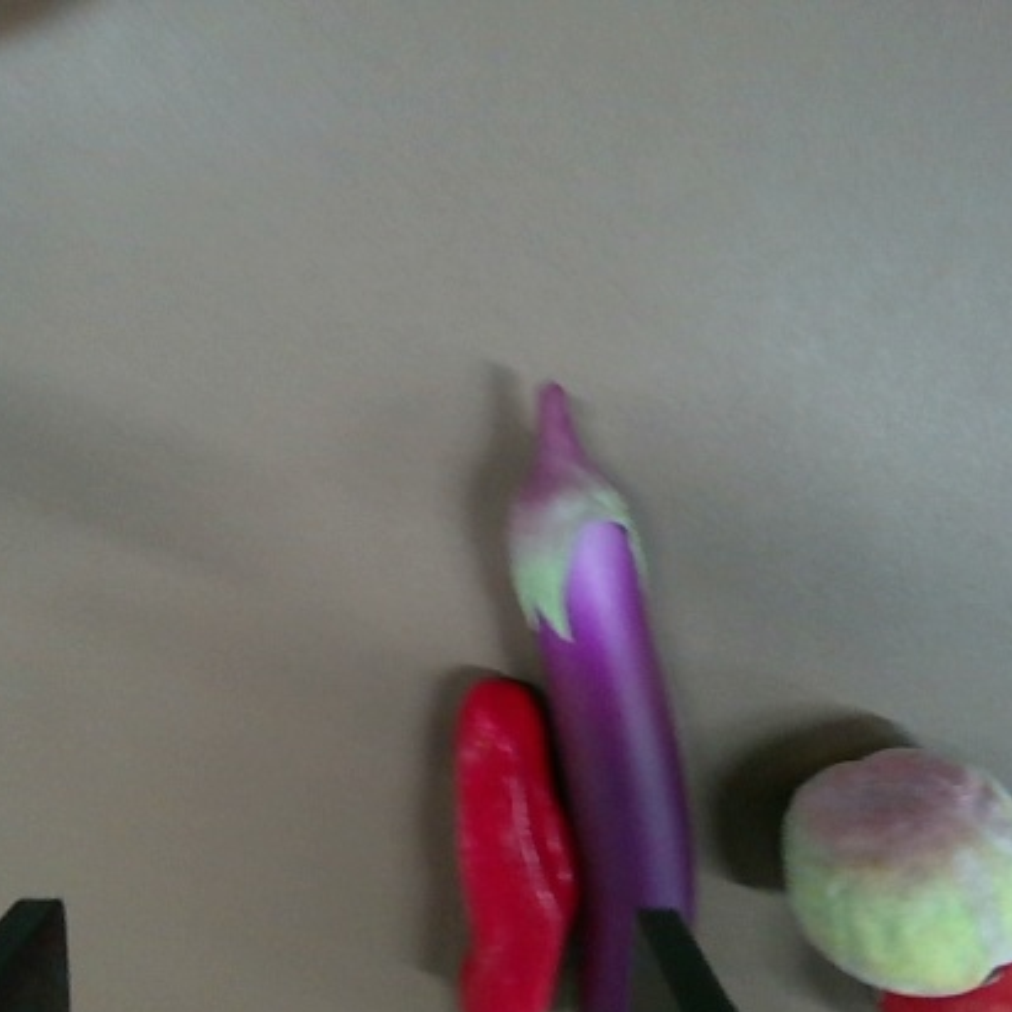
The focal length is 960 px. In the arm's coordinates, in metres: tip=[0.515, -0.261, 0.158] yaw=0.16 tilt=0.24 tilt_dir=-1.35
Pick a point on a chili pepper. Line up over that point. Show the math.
Chili pepper: at (513, 838)
Going straight down, the gripper lands at: (370, 628)
Gap right in the image ≈ 0.046 m
Gap up in the image ≈ -0.063 m
Image right, in the arm's axes = (cos(yaw), sin(yaw)) = (cos(0.16), sin(0.16)) = (0.987, 0.159)
Image up, in the arm's axes = (-sin(yaw), cos(yaw)) = (-0.159, 0.987)
Move = gap right · image right + gap up · image up = 0.046 · (0.987, 0.159) + (-0.063) · (-0.159, 0.987) = (0.055, -0.055) m
Target = tip + move = (0.515, -0.261) + (0.055, -0.055) = (0.570, -0.316) m
Length of the move = √(0.055² + (-0.055)²) = 0.078 m
Lined up before moving (within 0.02 m)? 0.078 ≥ 0.02, so no
